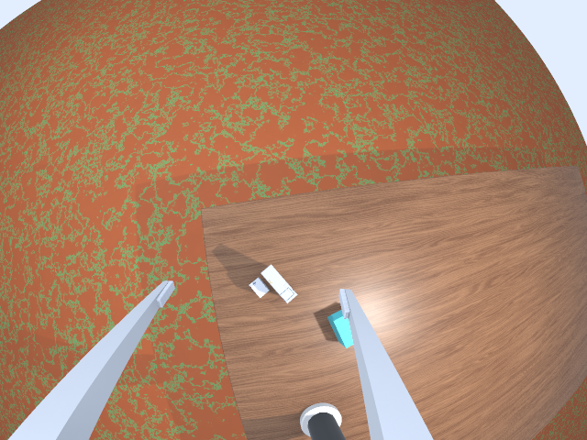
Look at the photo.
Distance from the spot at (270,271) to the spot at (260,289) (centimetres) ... 7.1
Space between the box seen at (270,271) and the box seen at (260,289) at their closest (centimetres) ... 0.8
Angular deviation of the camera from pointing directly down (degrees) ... 14
